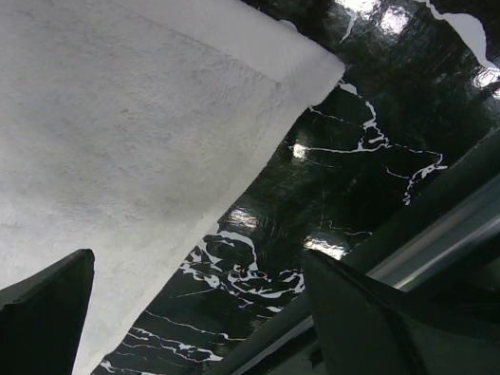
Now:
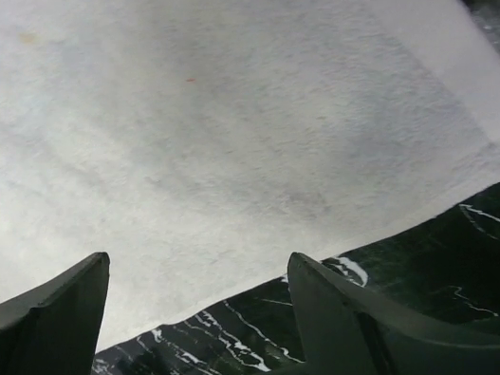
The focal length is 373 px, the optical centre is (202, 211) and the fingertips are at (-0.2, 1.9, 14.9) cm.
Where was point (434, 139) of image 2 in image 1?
[225, 96]
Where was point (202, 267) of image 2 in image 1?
[104, 288]
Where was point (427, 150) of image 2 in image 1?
[224, 108]
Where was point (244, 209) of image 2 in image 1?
[103, 225]
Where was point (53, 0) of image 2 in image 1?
out of view
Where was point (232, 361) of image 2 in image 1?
[186, 363]
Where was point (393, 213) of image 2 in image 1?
[229, 175]
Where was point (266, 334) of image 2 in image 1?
[199, 327]
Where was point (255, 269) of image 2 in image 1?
[150, 271]
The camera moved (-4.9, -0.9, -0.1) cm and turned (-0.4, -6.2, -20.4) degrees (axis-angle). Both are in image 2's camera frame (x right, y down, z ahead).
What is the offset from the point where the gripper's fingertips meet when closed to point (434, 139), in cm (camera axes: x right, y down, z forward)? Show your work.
Match in image 1: (225, 96)
Lens distortion: small
Corrected for the turn = (225, 96) rotated by (0.4, 6.2, 20.4) degrees = (305, 114)
Parallax in x = 305 − 434 = -129 px
Pixels from centre = 305 − 202 = 103 px
Depth = (focal length × move right − pixels from centre × move ahead) ÷ parallax = (373 × (-4.9) − 103 × (-0.1)) ÷ (-129) = (-1827.7 − (-10.3)) ÷ (-129) = -1817.4 ÷ (-129) = 14.1 cm
Right of the camera = (x − centre x) × depth ÷ focal length = (434 − 202) × 14.1 ÷ 373 = 8.8 cm
Down from the camera = (y − centre y) × depth ÷ focal length = (139 − 211) × 14.1 ÷ 373 = -2.7 cm
Offset = (right, down, depth) − fingertips = (8.8, -2.7, 14.1) − (-0.2, 1.9, 14.9) = (9.0, -4.6, -0.8) cm
If I closed now, would that point be between the fingertips? no
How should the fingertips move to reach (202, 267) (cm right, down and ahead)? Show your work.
Match in image 1: (104, 288)
Lens distortion: small
Corrected for the turn = (104, 288) rotated by (0.4, 6.2, 20.4) degrees = (126, 252)
Parallax in x = 126 − 202 = -76 px
Pixels from centre = 126 − 202 = -76 px
Depth = (focal length × move right − pixels from centre × move ahead) ÷ parallax = (373 × (-4.9) − (-76) × (-0.1)) ÷ (-76) = (-1827.7 − 7.6) ÷ (-76) = -1835.3 ÷ (-76) = 24.1 cm
Right of the camera = (x − centre x) × depth ÷ focal length = (202 − 202) × 24.1 ÷ 373 = 0.0 cm
Down from the camera = (y − centre y) × depth ÷ focal length = (267 − 211) × 24.1 ÷ 373 = 3.6 cm
Offset = (right, down, depth) − fingertips = (0.0, 3.6, 24.1) − (-0.2, 1.9, 14.9) = (0.2, 1.7, 9.2) cm
If I closed now, would that point be between the fingertips? no
